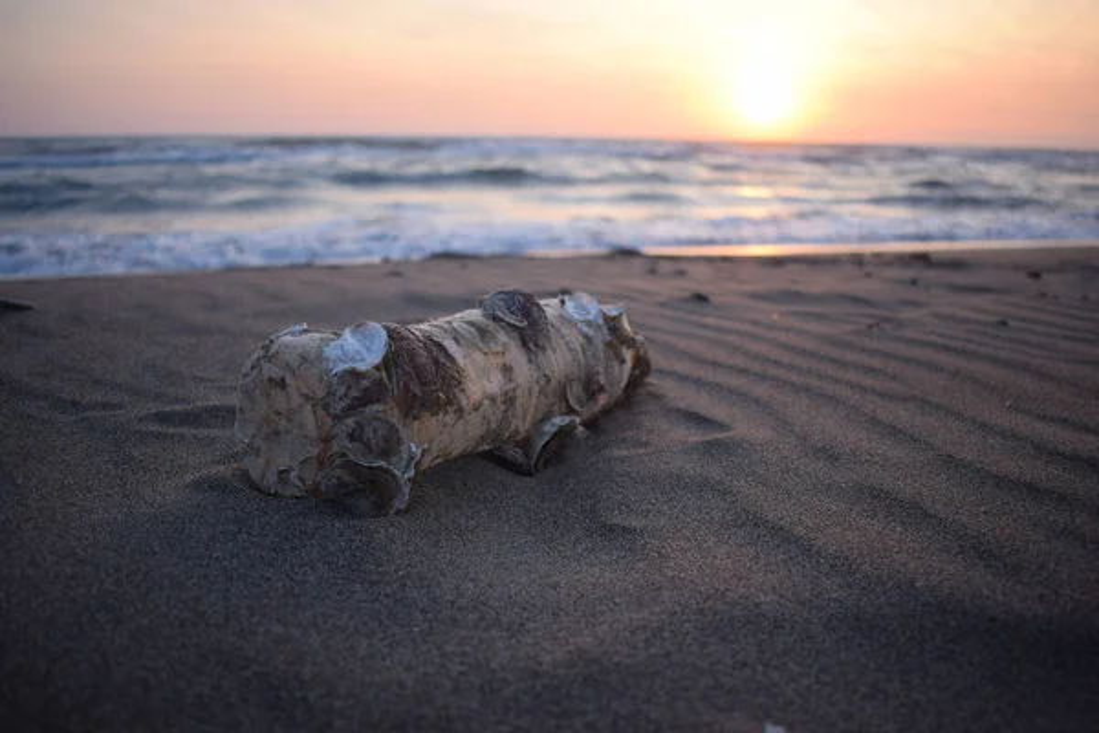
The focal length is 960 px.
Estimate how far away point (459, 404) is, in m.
0.650
